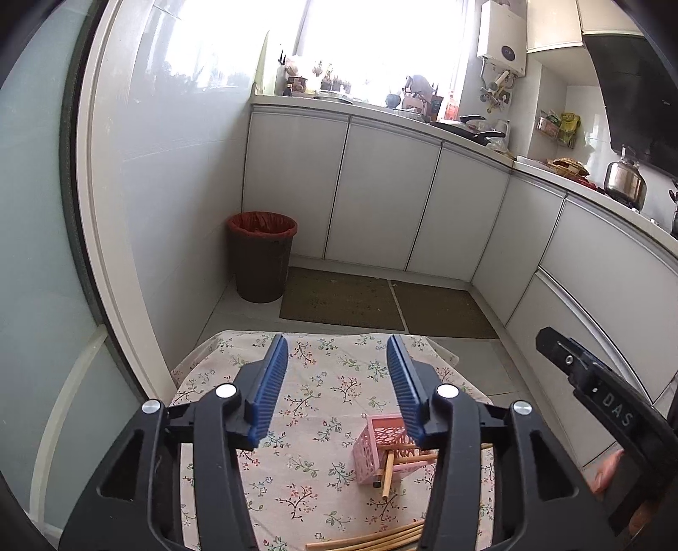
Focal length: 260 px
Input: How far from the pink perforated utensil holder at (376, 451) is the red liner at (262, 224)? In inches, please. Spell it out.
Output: thirty-eight inches
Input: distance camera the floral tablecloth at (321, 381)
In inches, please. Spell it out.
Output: seventeen inches
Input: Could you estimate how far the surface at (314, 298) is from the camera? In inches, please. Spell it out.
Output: forty-three inches
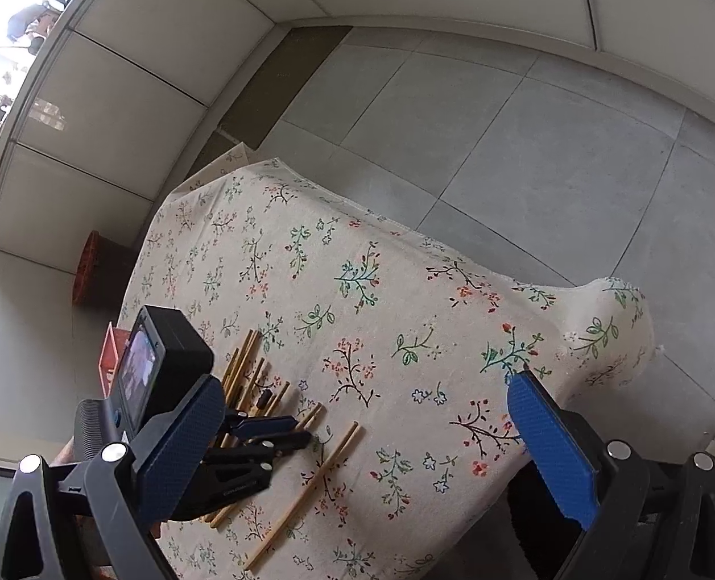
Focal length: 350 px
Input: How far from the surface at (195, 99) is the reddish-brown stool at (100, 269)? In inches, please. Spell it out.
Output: twenty-six inches
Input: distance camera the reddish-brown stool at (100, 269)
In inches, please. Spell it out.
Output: thirty-five inches
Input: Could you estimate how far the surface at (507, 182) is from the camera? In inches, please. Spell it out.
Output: nineteen inches
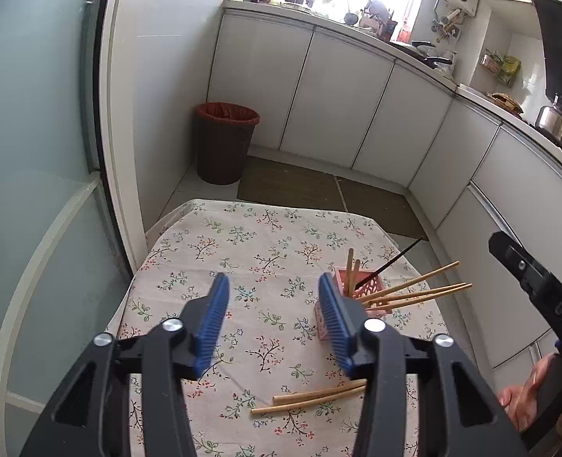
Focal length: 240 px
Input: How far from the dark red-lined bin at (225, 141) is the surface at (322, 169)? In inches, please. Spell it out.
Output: twenty-four inches
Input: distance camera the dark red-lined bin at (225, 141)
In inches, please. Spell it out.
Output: thirty-four inches
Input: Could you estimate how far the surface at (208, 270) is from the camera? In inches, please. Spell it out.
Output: sixteen inches
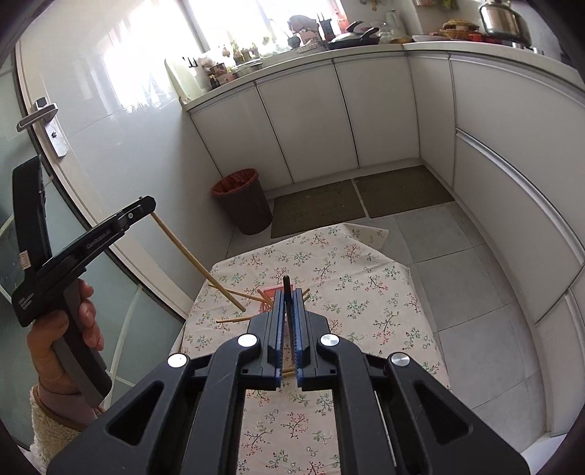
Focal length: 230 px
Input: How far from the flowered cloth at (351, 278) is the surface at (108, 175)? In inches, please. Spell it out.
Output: thirty-one inches
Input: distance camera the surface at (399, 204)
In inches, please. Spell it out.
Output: forty-one inches
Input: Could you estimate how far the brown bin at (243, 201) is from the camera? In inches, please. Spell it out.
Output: forty-three inches
